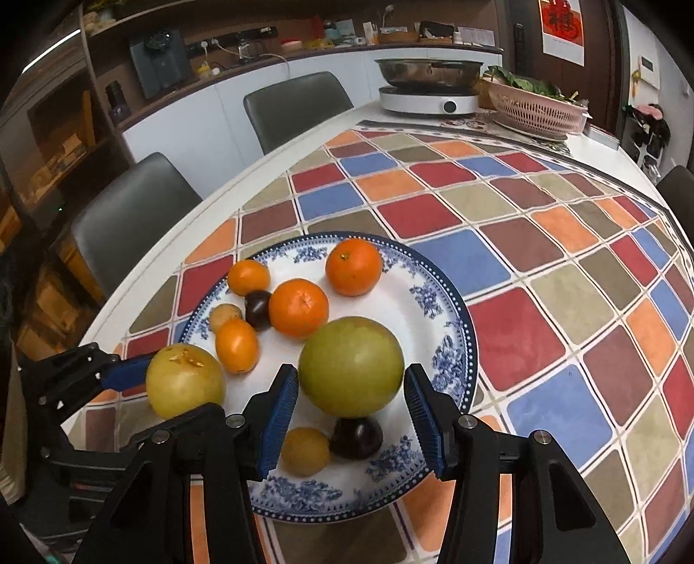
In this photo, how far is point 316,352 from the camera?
10.5 cm

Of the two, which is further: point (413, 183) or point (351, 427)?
point (413, 183)

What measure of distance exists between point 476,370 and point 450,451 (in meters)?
0.083

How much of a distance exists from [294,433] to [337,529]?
2.48 inches

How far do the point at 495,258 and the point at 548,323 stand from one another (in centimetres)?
7.3

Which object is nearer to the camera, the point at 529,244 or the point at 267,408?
the point at 267,408

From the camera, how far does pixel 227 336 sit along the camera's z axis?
161 mm

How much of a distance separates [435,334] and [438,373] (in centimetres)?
2.6

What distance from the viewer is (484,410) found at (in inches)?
5.26

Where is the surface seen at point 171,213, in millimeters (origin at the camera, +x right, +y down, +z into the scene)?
(-500, -237, 595)

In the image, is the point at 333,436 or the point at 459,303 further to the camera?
the point at 459,303

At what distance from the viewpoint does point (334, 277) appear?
0.184 metres

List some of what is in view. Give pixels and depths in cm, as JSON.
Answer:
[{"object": "green pear", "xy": [351, 367], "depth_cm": 9.8}, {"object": "small tan fruit", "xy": [304, 451], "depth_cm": 11.6}, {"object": "dark plum", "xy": [356, 437], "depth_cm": 12.0}, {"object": "oblong orange fruit", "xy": [236, 345], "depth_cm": 15.9}]

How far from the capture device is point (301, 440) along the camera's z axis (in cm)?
12.0

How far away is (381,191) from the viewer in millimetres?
293

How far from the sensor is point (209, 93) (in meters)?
0.644

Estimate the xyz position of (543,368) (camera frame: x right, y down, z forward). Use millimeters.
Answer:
(127, 46, 139)

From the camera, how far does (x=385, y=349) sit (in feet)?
0.340
